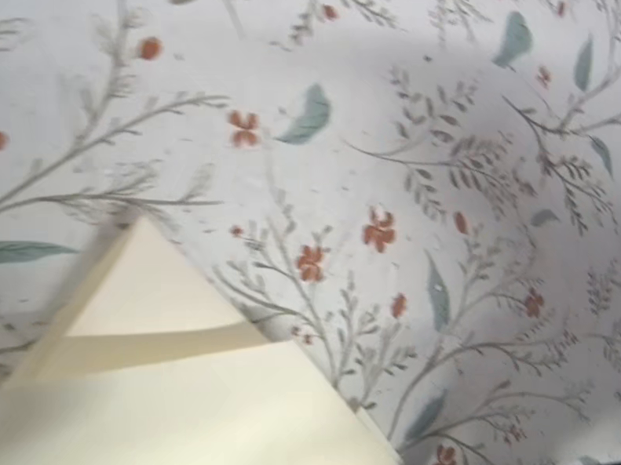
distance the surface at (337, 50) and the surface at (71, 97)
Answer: Approximately 0.103 meters.
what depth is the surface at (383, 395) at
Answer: Approximately 0.211 meters.
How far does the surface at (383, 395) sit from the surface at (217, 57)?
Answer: Approximately 0.132 meters.
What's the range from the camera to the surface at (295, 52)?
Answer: Approximately 0.191 meters.
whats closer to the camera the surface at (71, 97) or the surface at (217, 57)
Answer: The surface at (71, 97).
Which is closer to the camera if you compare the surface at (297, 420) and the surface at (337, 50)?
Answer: The surface at (297, 420).
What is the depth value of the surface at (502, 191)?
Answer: Approximately 0.266 meters.
